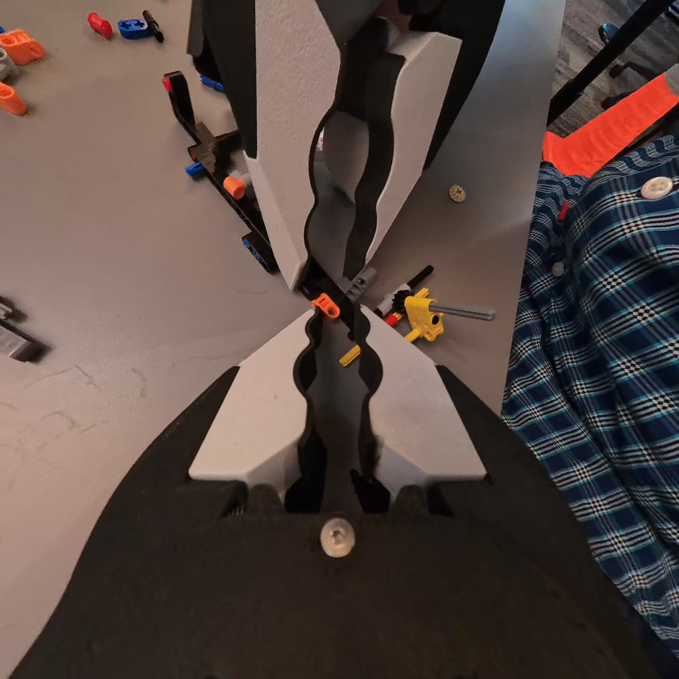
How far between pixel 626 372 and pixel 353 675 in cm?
18.9

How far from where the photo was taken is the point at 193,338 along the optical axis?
134mm

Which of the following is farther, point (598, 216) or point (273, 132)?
point (598, 216)

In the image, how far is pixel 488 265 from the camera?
20.0cm

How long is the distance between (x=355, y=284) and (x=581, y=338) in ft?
0.507

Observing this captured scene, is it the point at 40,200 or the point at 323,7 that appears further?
the point at 40,200

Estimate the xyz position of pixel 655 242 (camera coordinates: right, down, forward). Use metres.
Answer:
(0.143, -0.044, 0.129)

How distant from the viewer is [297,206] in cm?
11.0

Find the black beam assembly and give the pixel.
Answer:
(253, 216)

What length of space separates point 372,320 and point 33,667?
0.110m

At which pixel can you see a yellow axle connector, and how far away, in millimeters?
[422,312], 146 millimeters

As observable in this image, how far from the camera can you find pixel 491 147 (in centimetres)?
23.2

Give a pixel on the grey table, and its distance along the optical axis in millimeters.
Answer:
[110, 294], 129 millimeters

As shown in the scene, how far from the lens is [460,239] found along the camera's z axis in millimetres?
199

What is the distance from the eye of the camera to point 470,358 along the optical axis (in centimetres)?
17.7

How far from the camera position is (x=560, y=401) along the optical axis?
0.185 m

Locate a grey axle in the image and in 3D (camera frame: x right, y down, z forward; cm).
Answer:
(463, 312), at (5.7, -1.2, 13.1)

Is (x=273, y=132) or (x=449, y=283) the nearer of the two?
(x=273, y=132)

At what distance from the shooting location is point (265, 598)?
1.67 inches

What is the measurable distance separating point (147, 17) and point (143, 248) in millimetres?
143

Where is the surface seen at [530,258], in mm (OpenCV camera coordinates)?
(161, -68, 240)
